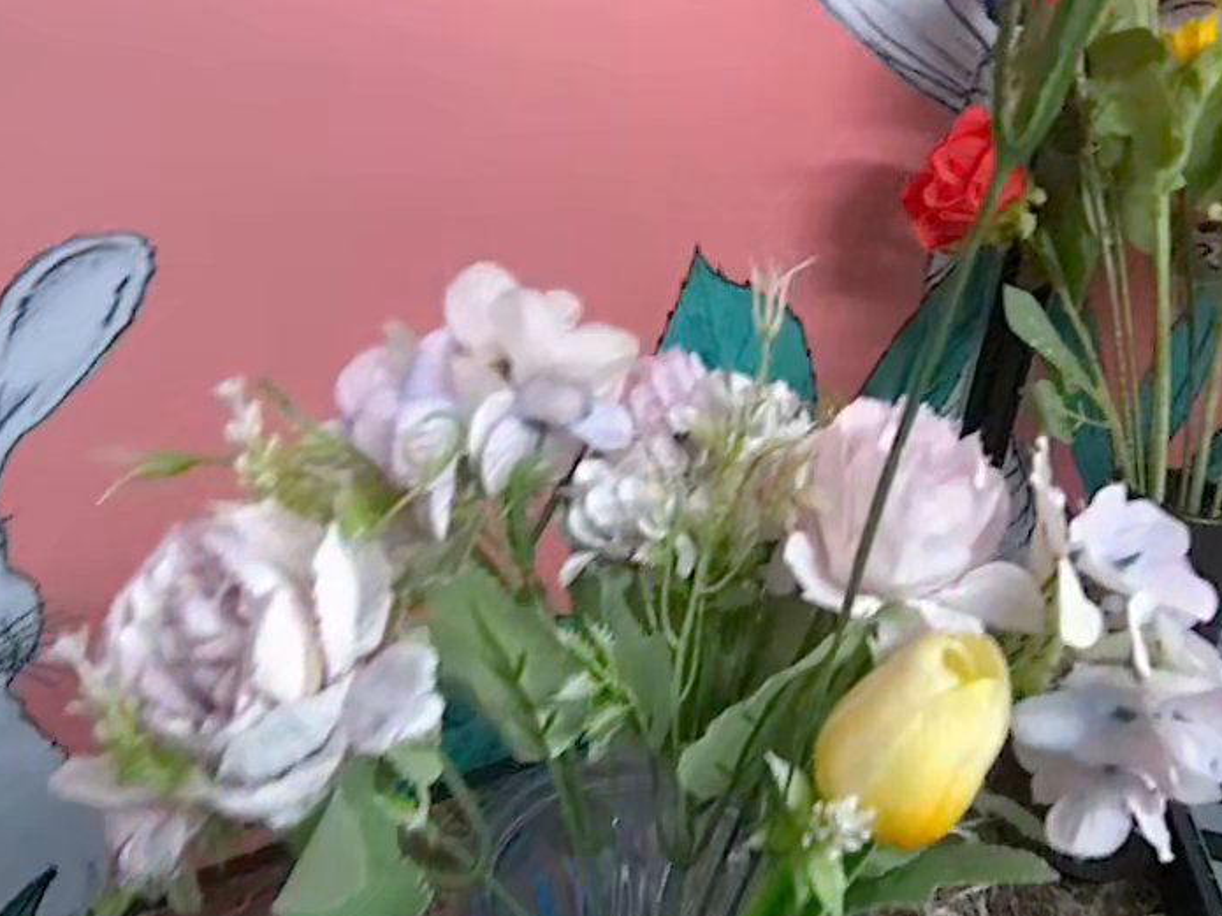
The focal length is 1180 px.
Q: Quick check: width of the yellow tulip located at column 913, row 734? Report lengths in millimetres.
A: Something like 39 millimetres.
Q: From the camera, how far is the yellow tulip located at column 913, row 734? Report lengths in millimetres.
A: I'd estimate 226 millimetres.
